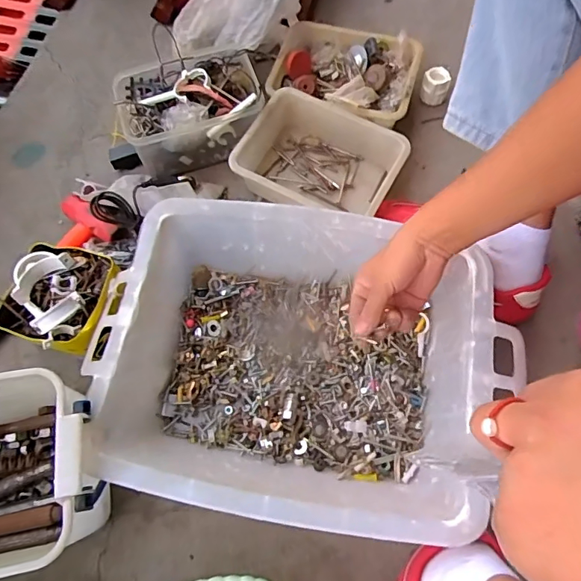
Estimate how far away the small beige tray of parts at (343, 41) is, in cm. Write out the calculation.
Endpoints: (279, 49), (414, 86)
True size ≈ 21.5 cm
Apparent size = sqrt((414 - 279)^2 + (86 - 49)^2) = 140 px
Focal length ≈ 470 px
Depth = focal length * true size / apparent size = 470 * 21.5 / 140 = 72.2 cm
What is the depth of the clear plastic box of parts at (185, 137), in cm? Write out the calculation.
Endpoints: (121, 128), (263, 96)
True size ≈ 22.1 cm
Apparent size = sqrt((263 - 121)^2 + (128 - 96)^2) = 146 px
Depth = focal length * true size / apparent size = 470 * 22.1 / 146 = 71.1 cm
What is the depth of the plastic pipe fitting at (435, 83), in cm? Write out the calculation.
Endpoints: (435, 66), (435, 106)
True size ≈ 6.2 cm
Apparent size = 106 - 66 = 40 px
Depth = focal length * true size / apparent size = 470 * 6.2 / 40 = 72.8 cm
